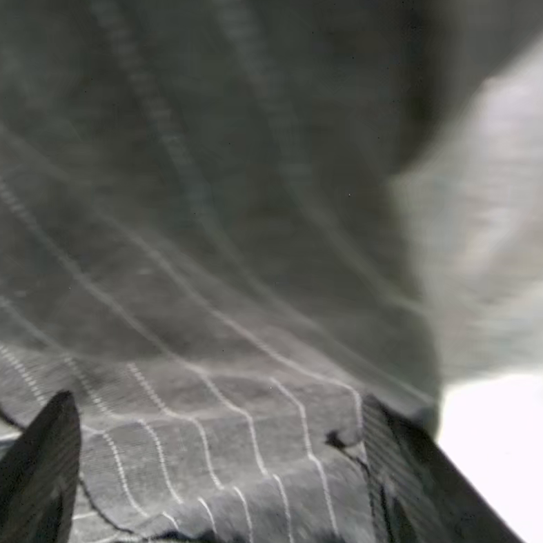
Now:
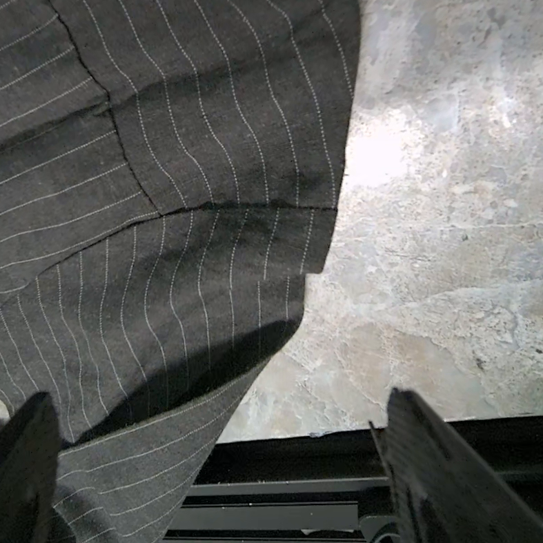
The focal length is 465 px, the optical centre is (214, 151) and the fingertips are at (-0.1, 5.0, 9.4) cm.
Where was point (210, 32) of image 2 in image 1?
[211, 389]
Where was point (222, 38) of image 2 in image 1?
[232, 399]
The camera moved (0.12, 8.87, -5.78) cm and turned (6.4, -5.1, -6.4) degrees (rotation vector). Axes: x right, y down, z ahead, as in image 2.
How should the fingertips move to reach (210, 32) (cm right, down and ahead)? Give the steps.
Same point in image 1: (211, 389)
Lens distortion: small
Corrected for the turn = (211, 389) rotated by (-6.4, 5.1, 6.4) degrees = (222, 459)
Disparity in y = 459 - 32 = 427 px
Pixels from centre = 459 - 151 = 308 px
Depth = (focal length · move down - pixels from centre · move ahead) / disparity = (465 · 8.87 - 308 · (-5.78)) / 427 = (4124.55 - (-1780.24)) / 427 = 5904.79 / 427 = 13.8 cm
Right of the camera ≈ -0.1 cm
Down from the camera ≈ -3.3 cm
From the fingertips = (right, down, depth) - fingertips = (-0.1, -3.3, 13.8) - (-0.1, 5.0, 9.4) = (0.0, -8.3, 4.4) cm
Between the fingers? no
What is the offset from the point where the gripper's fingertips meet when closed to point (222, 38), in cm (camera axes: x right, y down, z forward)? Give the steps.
Same point in image 1: (232, 399)
Lens distortion: small
Corrected for the turn = (232, 399) rotated by (-6.4, 5.1, 6.4) degrees = (243, 475)
Disparity in y = 475 - 38 = 437 px
Pixels from centre = 475 - 151 = 324 px
Depth = (focal length · move down - pixels from centre · move ahead) / disparity = (465 · 8.87 - 324 · (-5.78)) / 437 = (4124.55 - (-1872.72)) / 437 = 5997.27 / 437 = 13.7 cm
Right of the camera ≈ 0.2 cm
Down from the camera ≈ -3.1 cm
From the fingertips = (right, down, depth) - fingertips = (0.2, -3.1, 13.7) - (-0.1, 5.0, 9.4) = (0.3, -8.1, 4.3) cm
Between the fingers? no
